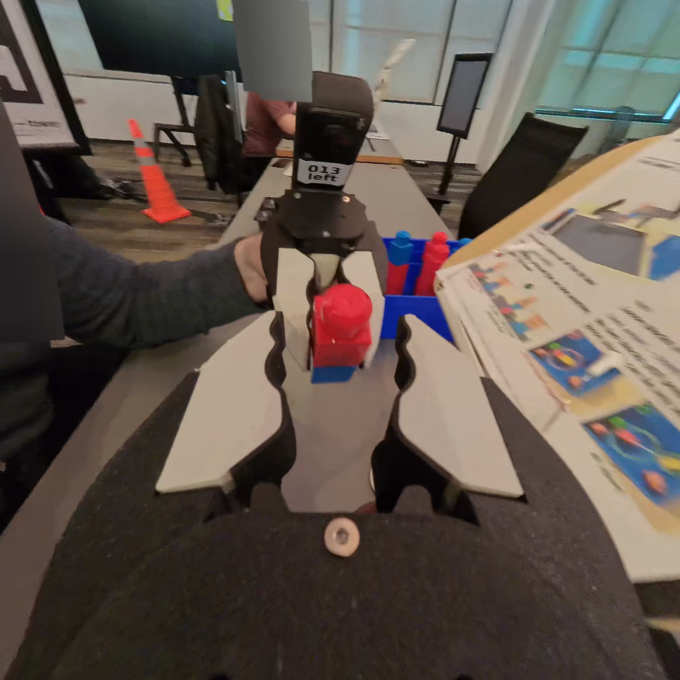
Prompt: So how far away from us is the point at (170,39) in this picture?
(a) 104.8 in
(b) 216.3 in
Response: (a)

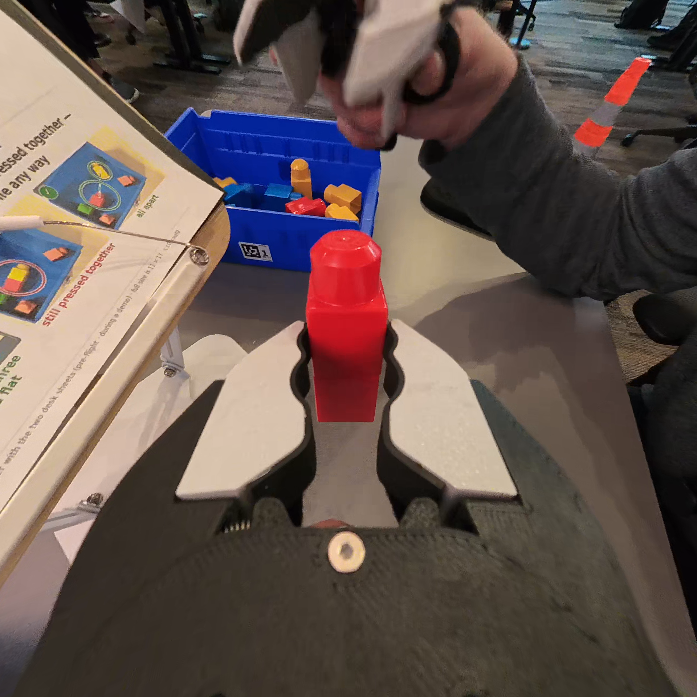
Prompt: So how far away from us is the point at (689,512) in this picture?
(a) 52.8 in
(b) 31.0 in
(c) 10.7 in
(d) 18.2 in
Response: (c)

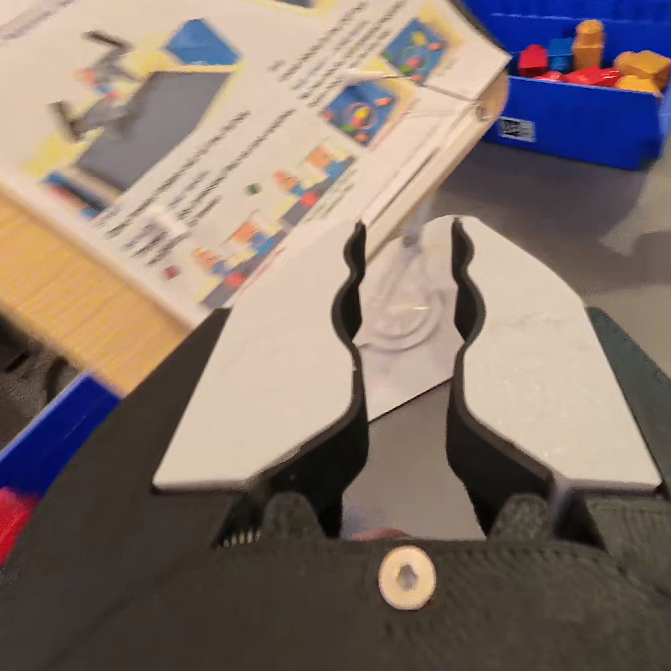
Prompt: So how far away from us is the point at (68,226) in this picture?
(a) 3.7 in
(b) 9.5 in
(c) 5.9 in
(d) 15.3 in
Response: (b)

